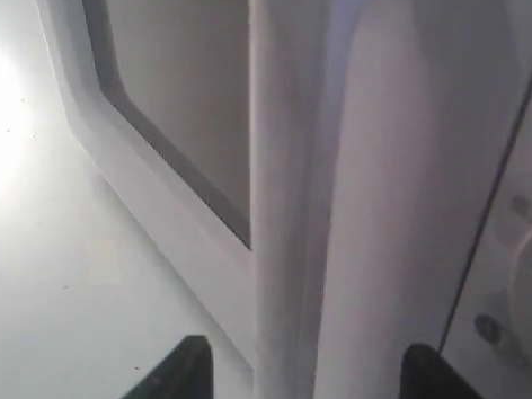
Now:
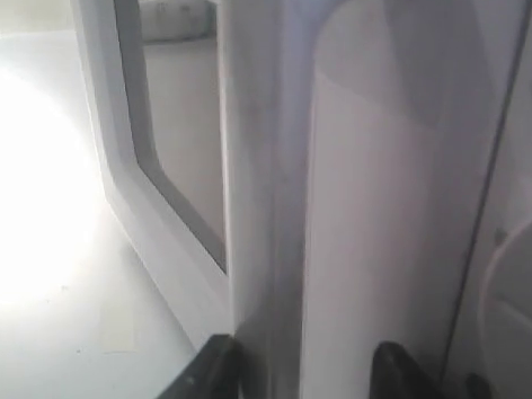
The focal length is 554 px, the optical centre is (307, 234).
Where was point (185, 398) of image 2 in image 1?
on the gripper
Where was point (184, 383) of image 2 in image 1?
on the gripper
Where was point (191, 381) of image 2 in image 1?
on the gripper
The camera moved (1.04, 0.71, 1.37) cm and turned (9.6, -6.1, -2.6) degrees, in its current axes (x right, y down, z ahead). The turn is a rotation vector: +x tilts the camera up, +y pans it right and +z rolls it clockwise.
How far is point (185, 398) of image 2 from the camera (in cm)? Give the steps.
Match in image 1: it moves with the camera, so can't triangulate
Estimated depth ≈ 8.9 cm
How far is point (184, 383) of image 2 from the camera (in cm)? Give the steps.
Match in image 1: it moves with the camera, so can't triangulate
Estimated depth ≈ 9.4 cm
